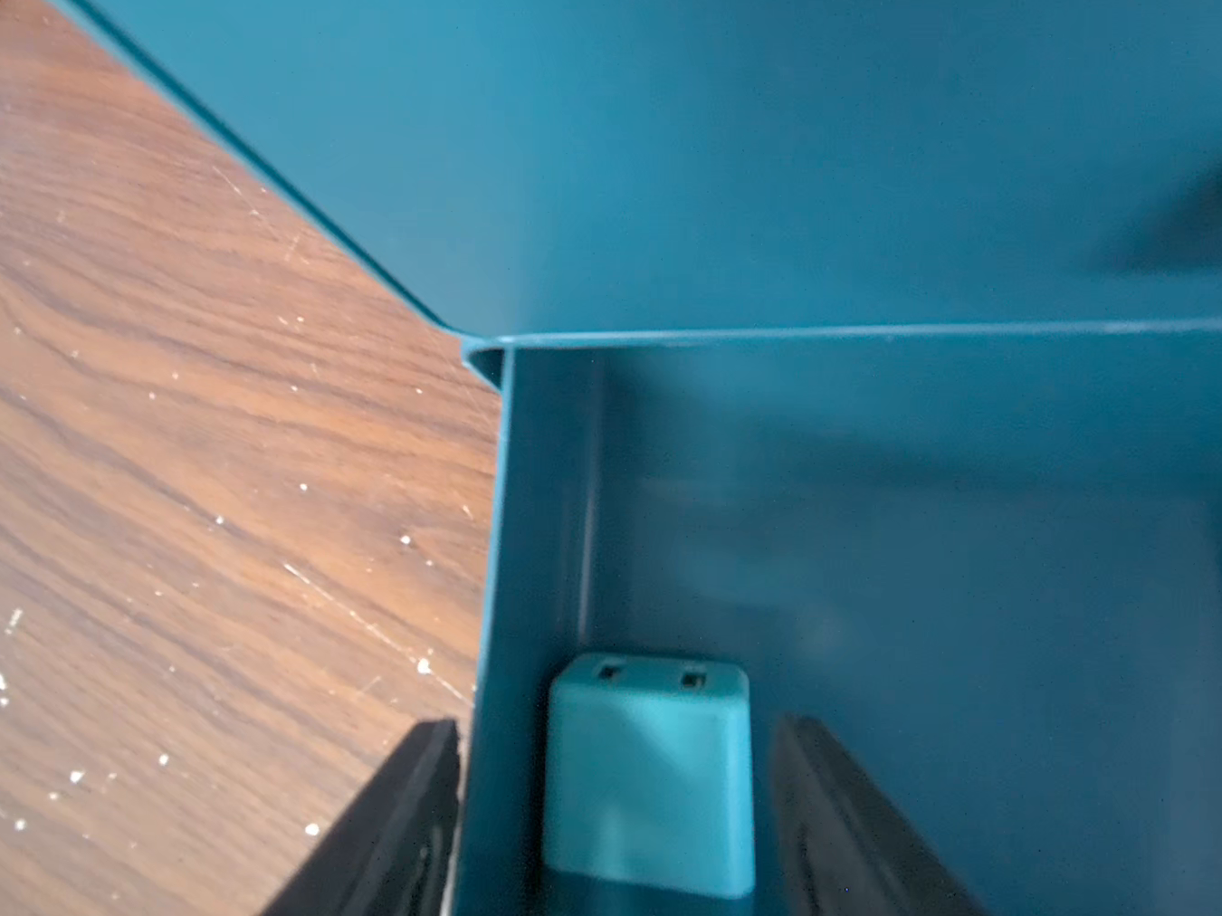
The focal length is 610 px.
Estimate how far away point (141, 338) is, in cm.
21.9
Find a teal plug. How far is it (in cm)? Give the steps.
Location: (646, 790)
Opposite edges: (544, 801), (752, 801)
Apparent size = 752 - 544 = 208 px
Physical size ≈ 4.0 cm
Distance = focal length * physical size / apparent size = 610 * 4.0 / 208 = 11.7 cm
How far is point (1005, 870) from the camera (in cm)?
12.5
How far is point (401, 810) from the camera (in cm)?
8.0
